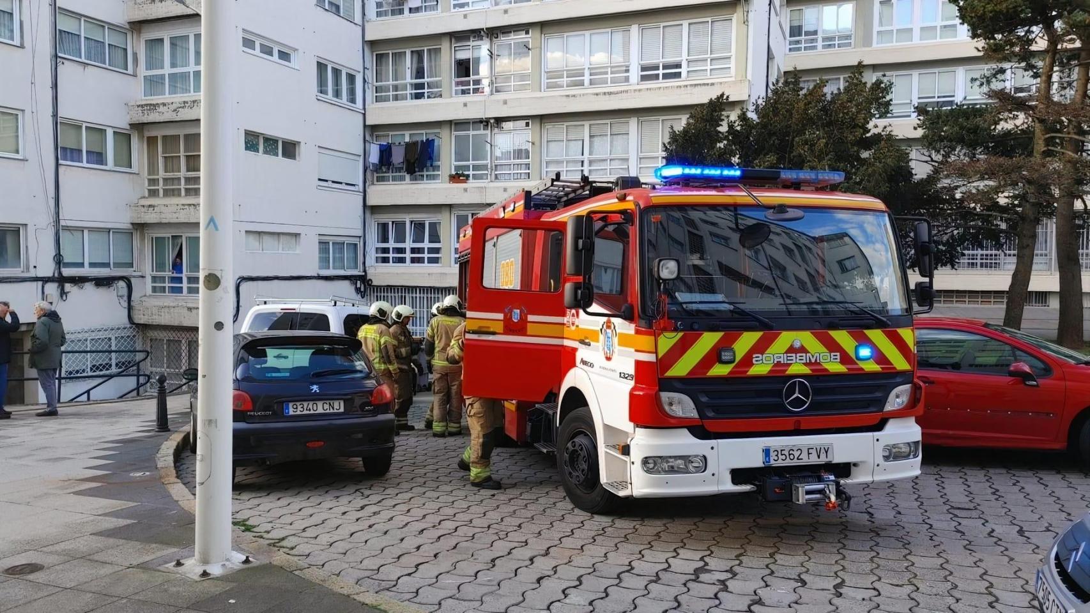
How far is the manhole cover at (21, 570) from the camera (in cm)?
521.9
